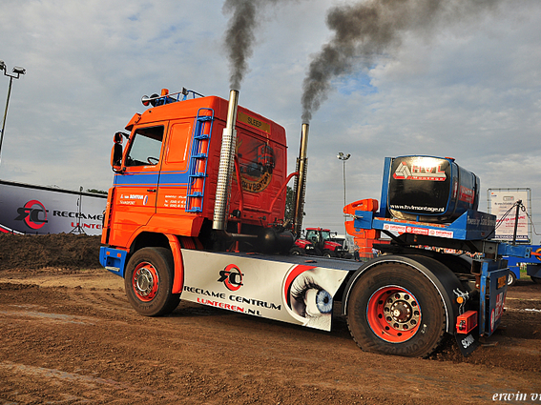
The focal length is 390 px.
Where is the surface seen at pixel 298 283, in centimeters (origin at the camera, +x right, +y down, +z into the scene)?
(38, 110, 531)

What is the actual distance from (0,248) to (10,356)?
1407 centimetres

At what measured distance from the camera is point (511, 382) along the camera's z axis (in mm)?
3761

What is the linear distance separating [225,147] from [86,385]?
12.4ft

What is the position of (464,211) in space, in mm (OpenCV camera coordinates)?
(2513, 111, 5101)

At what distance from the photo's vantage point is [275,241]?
23.9 feet

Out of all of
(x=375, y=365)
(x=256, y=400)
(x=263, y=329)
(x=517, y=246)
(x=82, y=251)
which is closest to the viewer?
(x=256, y=400)

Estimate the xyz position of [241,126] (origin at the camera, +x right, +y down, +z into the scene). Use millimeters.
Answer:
(-512, -1362, 6954)

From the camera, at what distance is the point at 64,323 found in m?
5.85

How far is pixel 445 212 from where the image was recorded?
4.74 metres

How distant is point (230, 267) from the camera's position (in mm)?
6027

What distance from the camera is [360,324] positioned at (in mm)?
4824

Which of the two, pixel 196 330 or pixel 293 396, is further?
pixel 196 330

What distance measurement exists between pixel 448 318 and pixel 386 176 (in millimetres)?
1897

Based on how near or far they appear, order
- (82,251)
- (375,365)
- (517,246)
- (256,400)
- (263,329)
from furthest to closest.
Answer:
1. (82,251)
2. (263,329)
3. (517,246)
4. (375,365)
5. (256,400)

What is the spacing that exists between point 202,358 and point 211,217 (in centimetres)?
255

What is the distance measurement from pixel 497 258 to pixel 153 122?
5.98 meters

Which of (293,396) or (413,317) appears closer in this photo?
(293,396)

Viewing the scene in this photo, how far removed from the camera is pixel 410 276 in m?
4.50

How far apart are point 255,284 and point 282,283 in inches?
19.7

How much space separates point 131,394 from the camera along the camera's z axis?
331 cm

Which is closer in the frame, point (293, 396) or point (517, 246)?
point (293, 396)

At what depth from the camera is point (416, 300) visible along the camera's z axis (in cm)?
448
